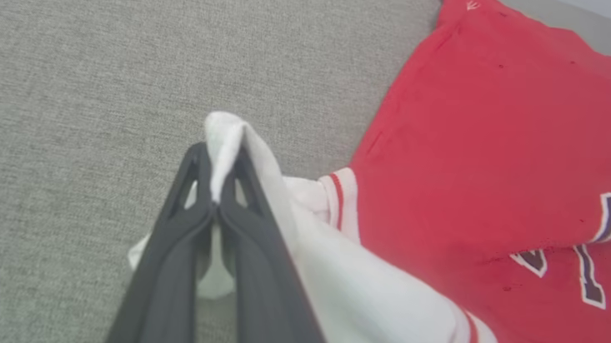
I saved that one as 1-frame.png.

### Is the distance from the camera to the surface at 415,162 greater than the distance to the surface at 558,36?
No.

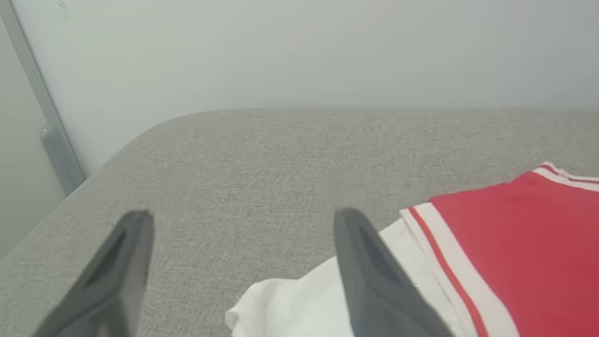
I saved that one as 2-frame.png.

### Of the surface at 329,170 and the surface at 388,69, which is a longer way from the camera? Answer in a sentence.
It's the surface at 388,69.

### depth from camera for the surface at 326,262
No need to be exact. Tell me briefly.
Maybe 9 in.

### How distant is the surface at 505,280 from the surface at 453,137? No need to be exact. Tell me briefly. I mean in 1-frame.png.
Looks like 3 in.

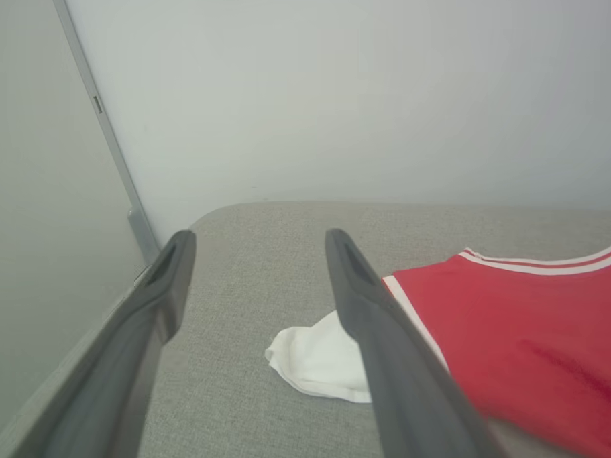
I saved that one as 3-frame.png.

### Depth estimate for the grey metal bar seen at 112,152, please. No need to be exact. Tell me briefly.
Maybe 29 in.

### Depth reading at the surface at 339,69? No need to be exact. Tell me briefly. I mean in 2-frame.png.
24 in from the camera.

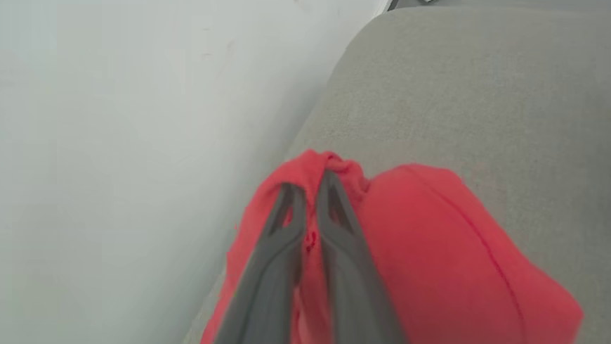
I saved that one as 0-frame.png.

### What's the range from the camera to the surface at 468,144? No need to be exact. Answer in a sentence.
The surface at 468,144 sits about 16 in away.

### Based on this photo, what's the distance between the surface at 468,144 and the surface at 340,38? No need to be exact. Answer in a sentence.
My estimate is 17 in.

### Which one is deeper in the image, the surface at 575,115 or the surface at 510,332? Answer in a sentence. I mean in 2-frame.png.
That's the surface at 575,115.

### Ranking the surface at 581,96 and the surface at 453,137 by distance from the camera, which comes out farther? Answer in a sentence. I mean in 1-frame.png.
The surface at 581,96 is farther.

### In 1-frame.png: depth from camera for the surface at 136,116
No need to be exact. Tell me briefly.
Roughly 7 in.

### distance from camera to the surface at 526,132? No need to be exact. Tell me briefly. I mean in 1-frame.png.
Maybe 11 in.

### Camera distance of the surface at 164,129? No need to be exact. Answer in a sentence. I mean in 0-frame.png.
The camera is 18 in from the surface at 164,129.

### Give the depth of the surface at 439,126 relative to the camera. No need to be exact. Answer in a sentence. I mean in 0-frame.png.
It's 16 in away.

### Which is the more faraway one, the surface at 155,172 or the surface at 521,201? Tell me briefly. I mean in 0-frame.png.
Farther: the surface at 155,172

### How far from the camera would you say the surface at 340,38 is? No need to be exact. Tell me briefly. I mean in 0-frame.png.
28 in from the camera.

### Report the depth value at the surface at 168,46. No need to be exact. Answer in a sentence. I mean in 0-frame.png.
It's about 17 in away.

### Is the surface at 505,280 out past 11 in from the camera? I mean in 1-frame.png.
No.

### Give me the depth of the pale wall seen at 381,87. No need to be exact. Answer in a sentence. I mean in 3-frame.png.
I'd estimate 22 in.

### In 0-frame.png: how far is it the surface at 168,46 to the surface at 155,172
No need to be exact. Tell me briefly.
Estimated: 7 in.

